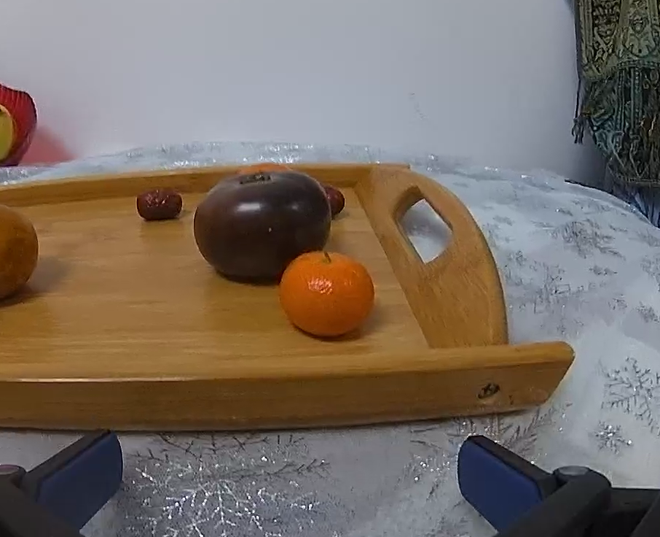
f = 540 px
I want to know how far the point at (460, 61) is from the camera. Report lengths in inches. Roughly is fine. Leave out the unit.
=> 26
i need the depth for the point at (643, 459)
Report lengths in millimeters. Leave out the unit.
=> 166
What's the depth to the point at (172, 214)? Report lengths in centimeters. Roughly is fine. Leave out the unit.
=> 34
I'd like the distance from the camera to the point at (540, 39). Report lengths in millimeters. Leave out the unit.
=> 661
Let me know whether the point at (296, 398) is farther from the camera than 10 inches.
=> Nope.
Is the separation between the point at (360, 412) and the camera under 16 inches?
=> Yep.
